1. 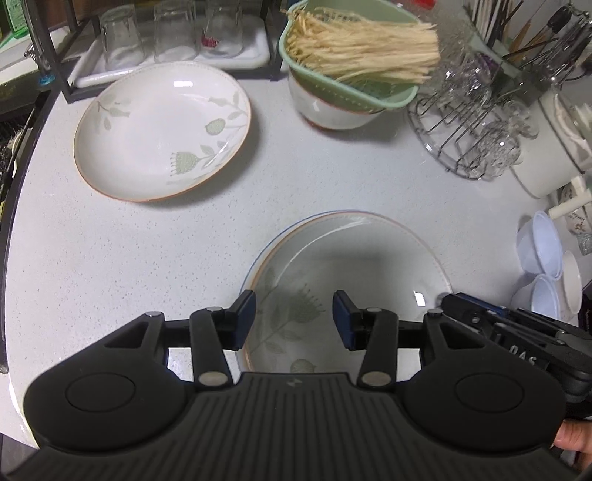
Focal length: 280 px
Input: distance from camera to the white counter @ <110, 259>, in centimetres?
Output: Approx. 20.5 cm.
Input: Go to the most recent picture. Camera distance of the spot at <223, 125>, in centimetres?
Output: Approx. 26.4 cm.
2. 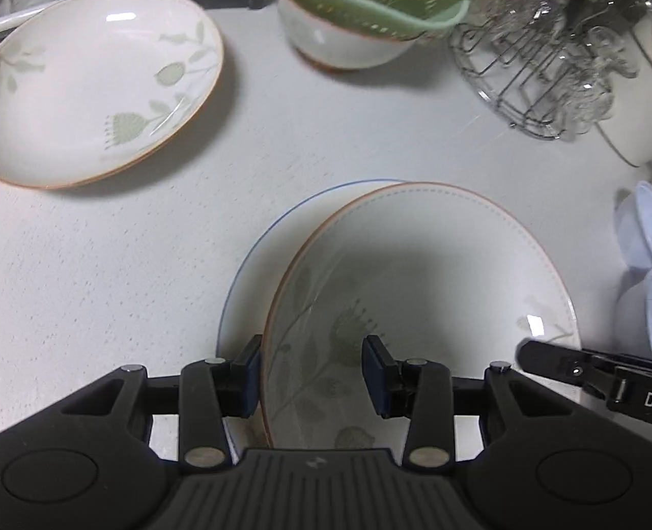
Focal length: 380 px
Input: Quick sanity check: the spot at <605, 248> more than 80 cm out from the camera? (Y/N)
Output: N.
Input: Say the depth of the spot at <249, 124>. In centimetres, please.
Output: Approx. 23.8 cm.
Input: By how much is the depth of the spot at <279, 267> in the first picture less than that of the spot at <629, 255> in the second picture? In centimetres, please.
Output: 11.8 cm.
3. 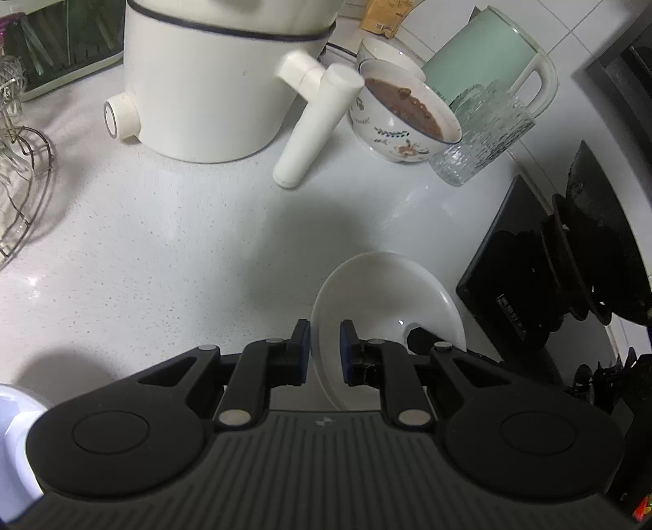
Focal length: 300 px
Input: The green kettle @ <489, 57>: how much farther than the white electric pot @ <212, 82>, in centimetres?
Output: Approx. 17.8 cm.
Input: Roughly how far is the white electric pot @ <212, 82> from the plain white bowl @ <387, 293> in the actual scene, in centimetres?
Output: Approx. 18.5 cm.
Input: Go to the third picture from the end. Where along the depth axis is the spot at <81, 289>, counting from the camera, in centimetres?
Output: Approx. 18.8 cm.
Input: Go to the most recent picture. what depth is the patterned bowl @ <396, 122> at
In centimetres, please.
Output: Approx. 27.6 cm.
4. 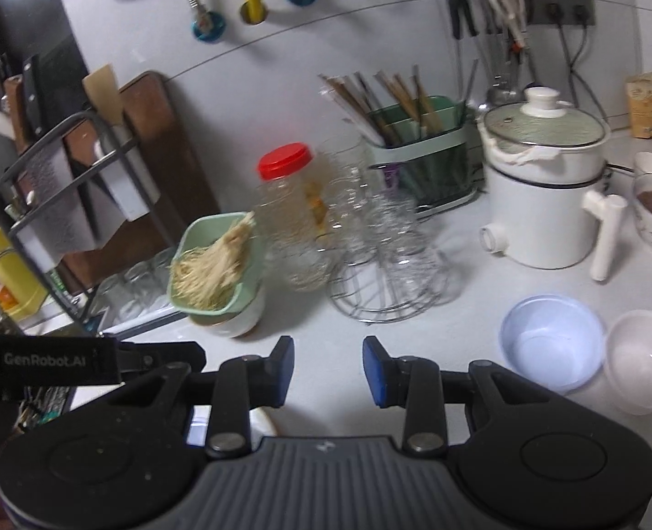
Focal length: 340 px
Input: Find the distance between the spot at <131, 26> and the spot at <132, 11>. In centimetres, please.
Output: Approx. 2.8 cm.
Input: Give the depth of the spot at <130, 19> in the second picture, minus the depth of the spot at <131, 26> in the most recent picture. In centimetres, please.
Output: -17.0 cm.
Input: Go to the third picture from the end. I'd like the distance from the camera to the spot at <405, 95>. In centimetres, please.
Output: Approx. 29.0 cm.
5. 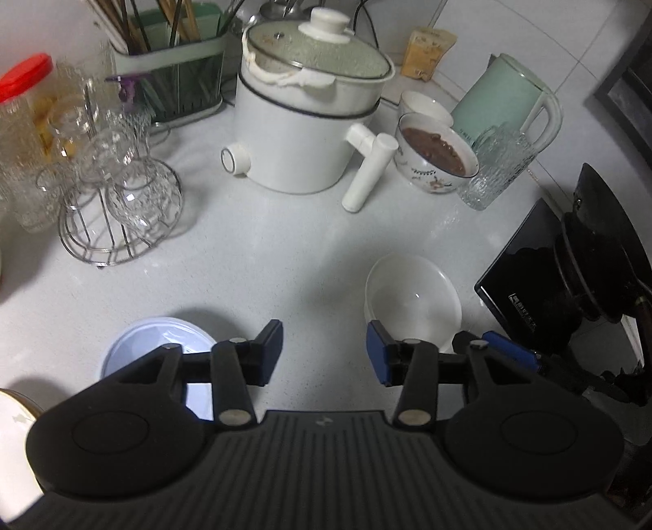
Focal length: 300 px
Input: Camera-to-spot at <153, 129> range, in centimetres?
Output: Approx. 36.4 cm.
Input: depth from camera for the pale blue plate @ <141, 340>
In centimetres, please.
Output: Approx. 21.9 cm.
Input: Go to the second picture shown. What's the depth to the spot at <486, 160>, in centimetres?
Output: Approx. 29.5 cm.
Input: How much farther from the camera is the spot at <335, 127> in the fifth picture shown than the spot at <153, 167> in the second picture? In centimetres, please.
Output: 8.5 cm.
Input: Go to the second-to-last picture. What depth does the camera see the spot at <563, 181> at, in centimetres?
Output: Approx. 29.1 cm.
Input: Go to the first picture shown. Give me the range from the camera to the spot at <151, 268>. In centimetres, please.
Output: Approx. 21.2 cm.
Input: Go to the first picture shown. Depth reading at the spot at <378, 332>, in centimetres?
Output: Approx. 8.6 cm.
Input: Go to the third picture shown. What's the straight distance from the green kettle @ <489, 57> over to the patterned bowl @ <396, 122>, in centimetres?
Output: Approx. 25.9 cm.
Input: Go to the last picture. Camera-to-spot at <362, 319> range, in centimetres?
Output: Approx. 32.8 cm.
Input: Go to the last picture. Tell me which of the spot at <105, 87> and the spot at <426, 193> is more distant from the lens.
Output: The spot at <426, 193>.
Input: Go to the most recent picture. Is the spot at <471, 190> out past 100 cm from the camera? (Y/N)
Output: N.
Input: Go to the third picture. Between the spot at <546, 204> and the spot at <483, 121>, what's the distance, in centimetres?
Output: Approx. 43.4 cm.
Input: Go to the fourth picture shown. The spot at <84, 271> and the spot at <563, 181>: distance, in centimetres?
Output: Approx. 79.5 cm.
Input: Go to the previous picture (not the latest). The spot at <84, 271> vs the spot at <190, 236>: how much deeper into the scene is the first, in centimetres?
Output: Approx. 9.1 cm.
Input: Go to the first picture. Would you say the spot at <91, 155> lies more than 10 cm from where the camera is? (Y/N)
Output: Y.
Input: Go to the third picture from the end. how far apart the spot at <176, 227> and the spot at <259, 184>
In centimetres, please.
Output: Approx. 8.4 cm.
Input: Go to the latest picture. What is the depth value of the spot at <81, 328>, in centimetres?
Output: Approx. 22.7 cm.
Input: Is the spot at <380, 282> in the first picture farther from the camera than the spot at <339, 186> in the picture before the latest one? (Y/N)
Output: N.
